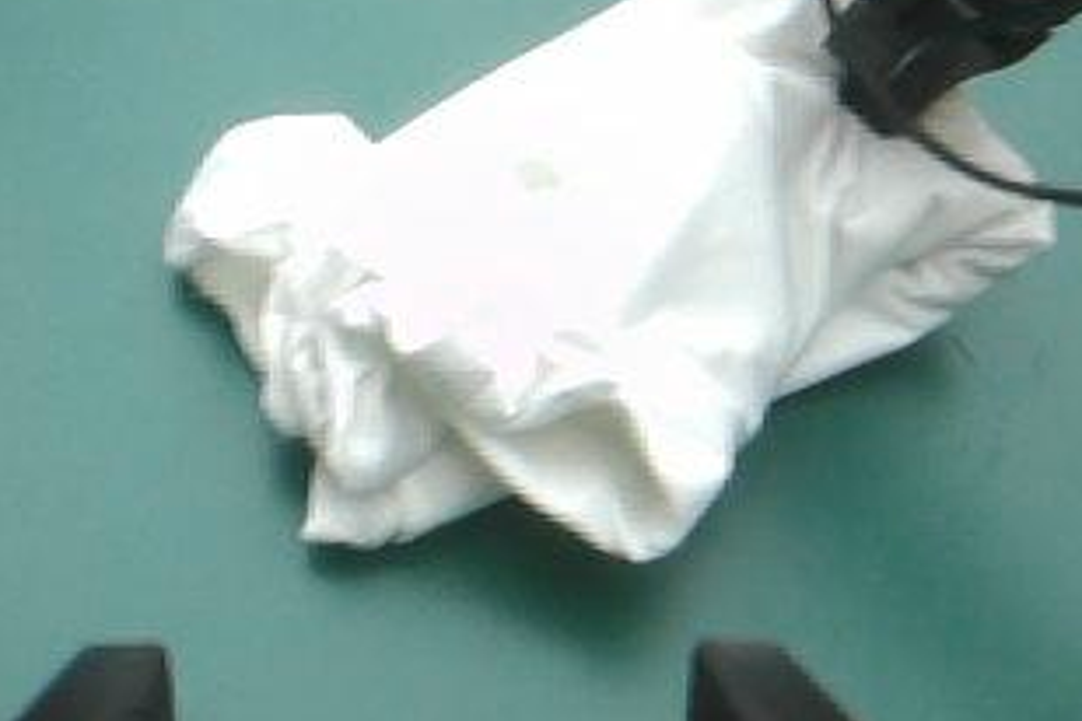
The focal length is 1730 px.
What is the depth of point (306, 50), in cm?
62.7
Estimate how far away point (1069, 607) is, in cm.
52.8
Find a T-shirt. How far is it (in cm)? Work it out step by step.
Pixel: (583, 257)
Endpoints: (273, 430), (873, 134)
Span in the image = √((873 - 273)² + (430 - 134)²) = 669 px
Physical span ≈ 20.3 cm
Distance from the camera = focal length · physical span / span in the image = 1730 · 20.3 / 669 = 52.5 cm
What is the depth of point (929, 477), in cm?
54.9
